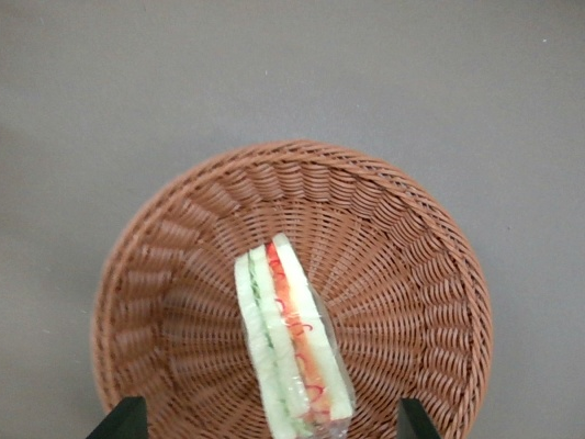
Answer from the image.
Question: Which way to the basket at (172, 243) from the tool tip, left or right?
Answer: Left.

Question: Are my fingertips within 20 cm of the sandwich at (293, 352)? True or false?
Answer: True.

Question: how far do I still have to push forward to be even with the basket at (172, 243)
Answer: 17 cm.

